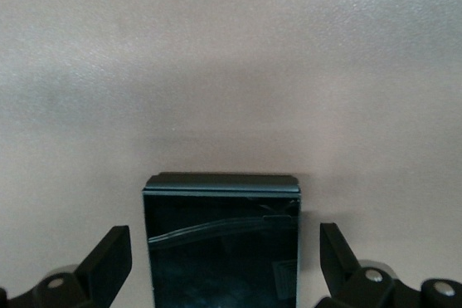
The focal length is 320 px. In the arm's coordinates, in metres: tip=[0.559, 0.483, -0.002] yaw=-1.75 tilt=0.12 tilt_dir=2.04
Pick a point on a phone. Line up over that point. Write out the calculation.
Phone: at (221, 246)
Spot straight below the gripper: (225, 230)
Offset right in the picture ≈ 0.001 m
Offset up in the picture ≈ 0.003 m
Picture right, in the arm's axes = (cos(yaw), sin(yaw)) = (cos(-1.75), sin(-1.75)) = (-0.178, -0.984)
Picture up, in the arm's axes = (-sin(yaw), cos(yaw)) = (0.984, -0.178)
Move = offset right * picture right + offset up * picture up = 0.001 * (-0.178, -0.984) + 0.003 * (0.984, -0.178) = (0.003, -0.002) m
New position = tip + move = (0.559, 0.483) + (0.003, -0.002) = (0.562, 0.481) m
Length of the move = sqrt(0.003^2 + (-0.002)^2) = 0.004 m
Lined up already (within 0.02 m)? 0.004 < 0.02, so yes
